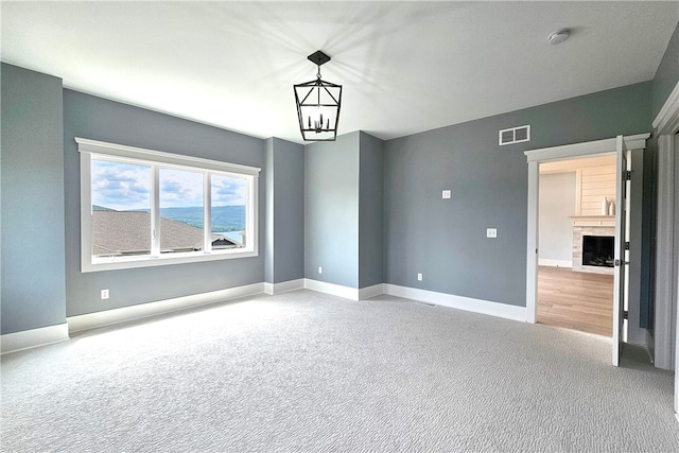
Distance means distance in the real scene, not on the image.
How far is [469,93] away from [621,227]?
1.99m

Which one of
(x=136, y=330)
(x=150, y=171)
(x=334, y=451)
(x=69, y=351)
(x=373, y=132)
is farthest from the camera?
(x=373, y=132)

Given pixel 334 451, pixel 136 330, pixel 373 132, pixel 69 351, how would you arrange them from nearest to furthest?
pixel 334 451 → pixel 69 351 → pixel 136 330 → pixel 373 132

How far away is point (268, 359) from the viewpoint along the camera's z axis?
264 centimetres

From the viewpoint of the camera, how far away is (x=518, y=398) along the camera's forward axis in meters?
2.04

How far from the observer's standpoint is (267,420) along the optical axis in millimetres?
1814

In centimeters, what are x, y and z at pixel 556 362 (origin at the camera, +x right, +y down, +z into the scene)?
(199, 125, 259)

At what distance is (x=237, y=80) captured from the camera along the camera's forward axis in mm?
2973

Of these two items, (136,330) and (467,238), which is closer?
(136,330)

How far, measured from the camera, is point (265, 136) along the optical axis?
502 centimetres

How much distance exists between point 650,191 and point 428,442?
11.1 ft

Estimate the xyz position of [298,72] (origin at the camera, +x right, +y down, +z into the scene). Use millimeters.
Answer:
(-407, -1533, 2809)

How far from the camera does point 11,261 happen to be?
2732 mm

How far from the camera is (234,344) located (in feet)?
9.71

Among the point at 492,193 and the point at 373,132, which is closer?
the point at 492,193

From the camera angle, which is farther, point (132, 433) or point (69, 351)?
point (69, 351)

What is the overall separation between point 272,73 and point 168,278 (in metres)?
3.12

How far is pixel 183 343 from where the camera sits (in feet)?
9.76

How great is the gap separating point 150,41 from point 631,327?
214 inches

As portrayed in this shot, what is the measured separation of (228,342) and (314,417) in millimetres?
1557

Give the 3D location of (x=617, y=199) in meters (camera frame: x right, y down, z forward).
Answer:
(2.48, -0.24, 2.51)

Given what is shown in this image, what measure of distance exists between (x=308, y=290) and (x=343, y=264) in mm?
952

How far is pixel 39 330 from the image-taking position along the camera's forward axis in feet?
9.49
